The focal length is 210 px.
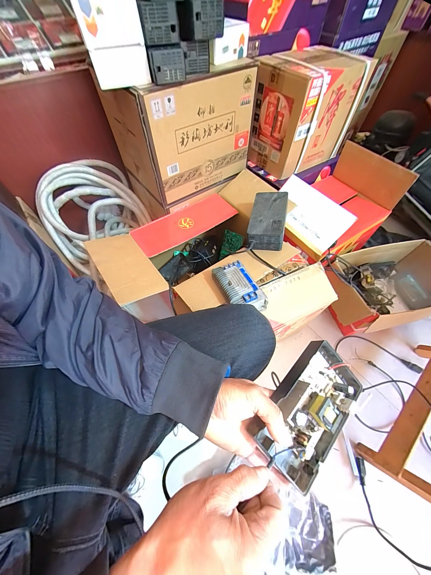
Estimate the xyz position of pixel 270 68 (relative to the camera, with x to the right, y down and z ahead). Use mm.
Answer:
(161, -636, 621)

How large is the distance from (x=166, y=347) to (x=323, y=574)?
68.5 centimetres

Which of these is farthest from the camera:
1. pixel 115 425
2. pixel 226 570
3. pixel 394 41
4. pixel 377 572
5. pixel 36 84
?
pixel 394 41

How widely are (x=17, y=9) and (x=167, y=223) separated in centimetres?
72.0

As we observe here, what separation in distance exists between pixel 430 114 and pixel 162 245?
4.096ft

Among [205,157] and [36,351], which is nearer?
[36,351]

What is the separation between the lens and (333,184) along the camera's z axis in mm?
871

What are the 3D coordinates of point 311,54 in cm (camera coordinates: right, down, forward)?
(29.6, -72.0, 65.9)

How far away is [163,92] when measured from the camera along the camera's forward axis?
0.51 m

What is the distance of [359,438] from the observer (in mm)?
647

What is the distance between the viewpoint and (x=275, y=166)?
788mm

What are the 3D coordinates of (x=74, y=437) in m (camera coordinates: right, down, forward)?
(-0.184, 0.196, 0.279)

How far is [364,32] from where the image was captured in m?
0.72

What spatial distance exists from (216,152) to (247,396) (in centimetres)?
74.5

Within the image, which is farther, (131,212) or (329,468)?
(131,212)

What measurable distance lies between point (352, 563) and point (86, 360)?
784 mm

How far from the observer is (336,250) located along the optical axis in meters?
0.73

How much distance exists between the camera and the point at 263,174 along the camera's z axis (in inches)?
32.48

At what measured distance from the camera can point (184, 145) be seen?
25.10 inches

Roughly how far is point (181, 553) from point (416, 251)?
109.8 centimetres

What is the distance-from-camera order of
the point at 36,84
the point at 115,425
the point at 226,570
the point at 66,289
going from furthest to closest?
the point at 36,84 > the point at 115,425 > the point at 66,289 > the point at 226,570

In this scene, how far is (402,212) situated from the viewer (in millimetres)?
1054

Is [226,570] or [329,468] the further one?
[329,468]
